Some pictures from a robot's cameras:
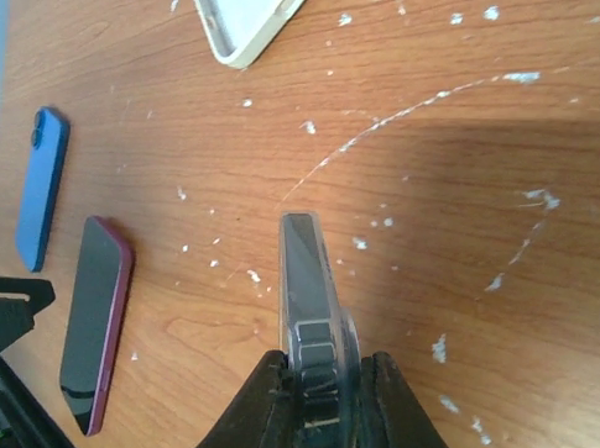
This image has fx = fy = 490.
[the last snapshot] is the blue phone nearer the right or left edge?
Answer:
left
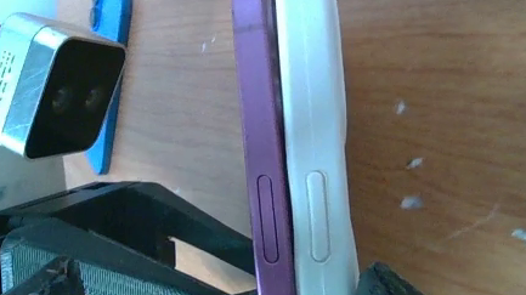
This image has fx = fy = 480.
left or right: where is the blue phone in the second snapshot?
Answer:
left
